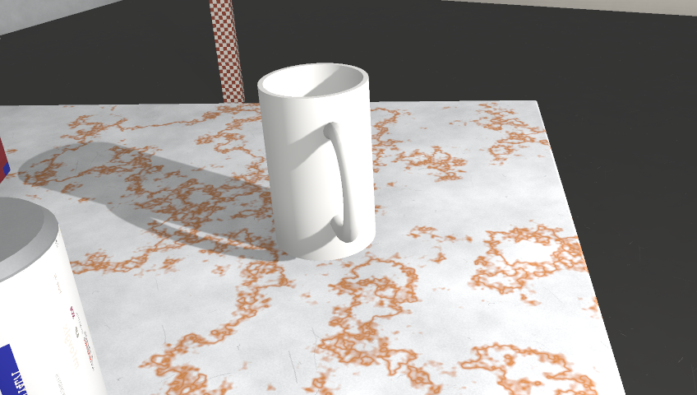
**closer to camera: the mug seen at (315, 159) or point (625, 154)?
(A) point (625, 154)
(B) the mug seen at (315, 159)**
B

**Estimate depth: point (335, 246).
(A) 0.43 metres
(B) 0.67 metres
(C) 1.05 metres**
A

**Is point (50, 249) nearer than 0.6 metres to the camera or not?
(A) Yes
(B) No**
A

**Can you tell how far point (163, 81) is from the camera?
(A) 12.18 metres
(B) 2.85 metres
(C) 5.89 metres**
B

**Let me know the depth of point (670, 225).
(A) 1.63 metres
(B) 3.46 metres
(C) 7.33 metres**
A

